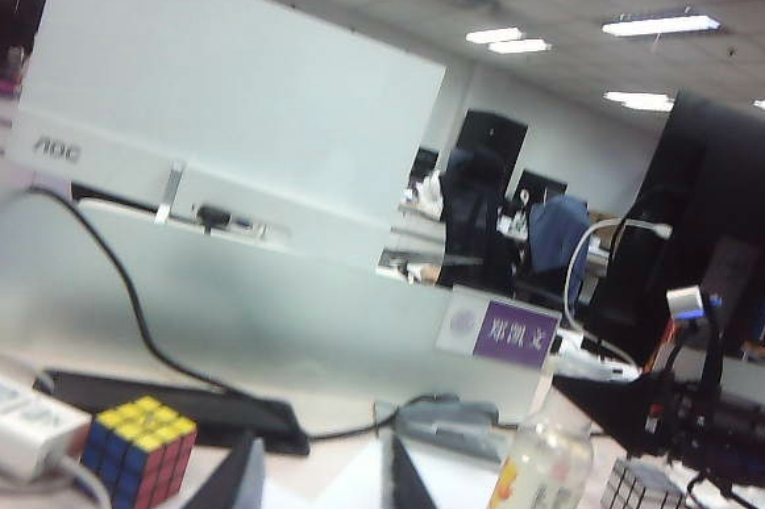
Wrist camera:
Q1. If something is placed just left of the bottle at [545, 471] in the picture, is it on the side of the bottle at [545, 471] that faces the colored puzzle cube at [138, 446]?
A1. Yes.

Q2. Reading this image like a line of Arabic text, which would you reach first, the power strip at [7, 425] or the bottle at [545, 471]?
A2. The bottle.

Q3. After rotating the frame by 180°, which direction from the colored puzzle cube at [138, 446], right or left, would you look to find the power strip at [7, 425]?
A3. Right.

